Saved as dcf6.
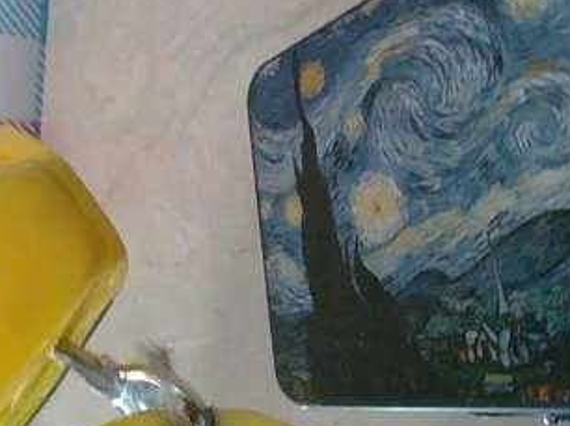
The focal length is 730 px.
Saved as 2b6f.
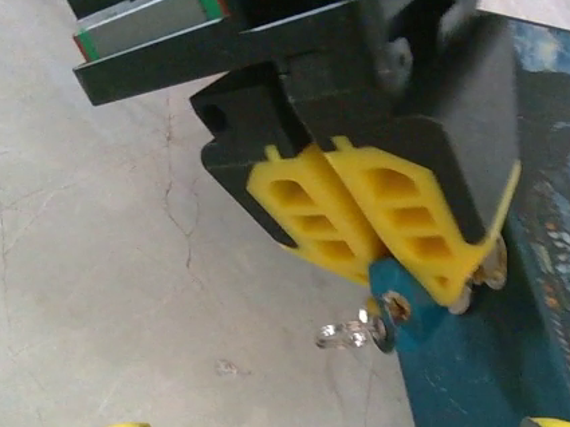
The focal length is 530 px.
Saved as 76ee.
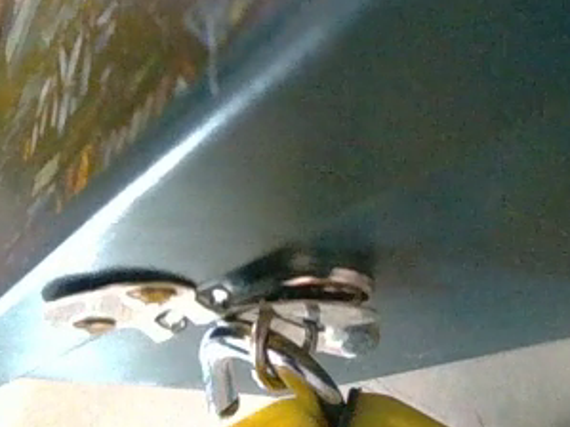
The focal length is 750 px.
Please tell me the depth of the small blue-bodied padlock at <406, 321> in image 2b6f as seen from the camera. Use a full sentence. Looking through the camera, the small blue-bodied padlock at <406, 321> in image 2b6f is about 130 millimeters away.
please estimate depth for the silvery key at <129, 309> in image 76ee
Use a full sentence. The silvery key at <129, 309> in image 76ee lies at roughly 82 millimeters from the camera.
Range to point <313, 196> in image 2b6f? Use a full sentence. The distance from the camera to point <313, 196> in image 2b6f is 118 millimeters.
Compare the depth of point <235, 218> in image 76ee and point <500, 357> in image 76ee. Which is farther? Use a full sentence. Of point <235, 218> in image 76ee and point <500, 357> in image 76ee, the camera is farther from point <500, 357> in image 76ee.
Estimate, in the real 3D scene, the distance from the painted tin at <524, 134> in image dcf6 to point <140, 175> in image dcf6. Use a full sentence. Between the painted tin at <524, 134> in image dcf6 and point <140, 175> in image dcf6, the distance is 362 millimeters.
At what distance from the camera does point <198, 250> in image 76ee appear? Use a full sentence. Seen from the camera, point <198, 250> in image 76ee lies at a depth of 70 millimeters.
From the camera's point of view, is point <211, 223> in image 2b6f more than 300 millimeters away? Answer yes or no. No
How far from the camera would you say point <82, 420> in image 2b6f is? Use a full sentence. Seen from the camera, point <82, 420> in image 2b6f lies at a depth of 150 millimeters.
